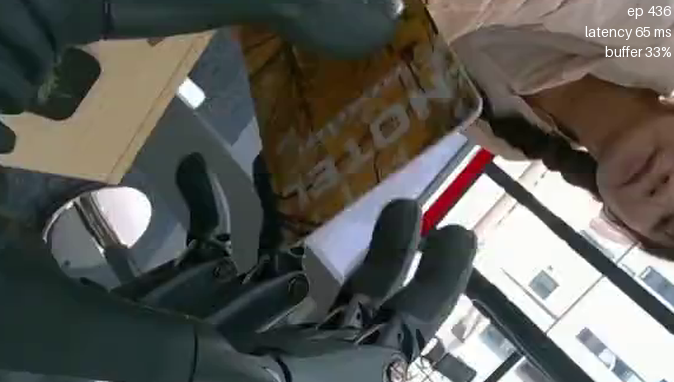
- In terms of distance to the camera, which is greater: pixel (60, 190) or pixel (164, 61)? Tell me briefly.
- Pixel (60, 190) lies farther out.
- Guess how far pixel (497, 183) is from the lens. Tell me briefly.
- Roughly 3.37 m.
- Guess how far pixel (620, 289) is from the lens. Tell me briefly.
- Roughly 2.80 m.
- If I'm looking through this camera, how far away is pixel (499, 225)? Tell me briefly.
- Pixel (499, 225) sits about 3.34 m away.
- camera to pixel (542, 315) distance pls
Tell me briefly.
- 3.04 m.
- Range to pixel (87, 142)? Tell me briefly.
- Its depth is about 0.56 m.
